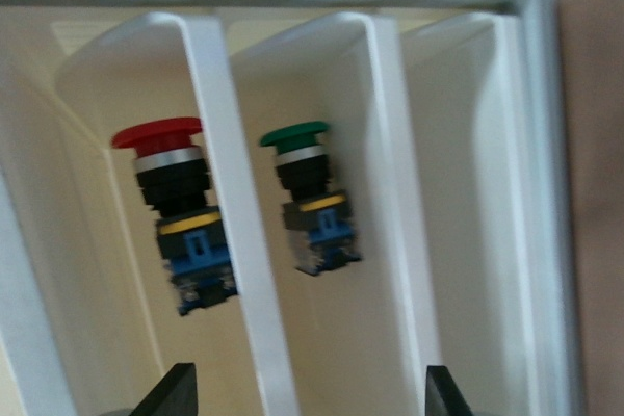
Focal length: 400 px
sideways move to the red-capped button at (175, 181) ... 0.055 metres to the left
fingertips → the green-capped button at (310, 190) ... 0.098 metres
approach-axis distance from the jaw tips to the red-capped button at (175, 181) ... 0.007 metres
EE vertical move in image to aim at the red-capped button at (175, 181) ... up
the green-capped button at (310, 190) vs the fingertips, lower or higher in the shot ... higher
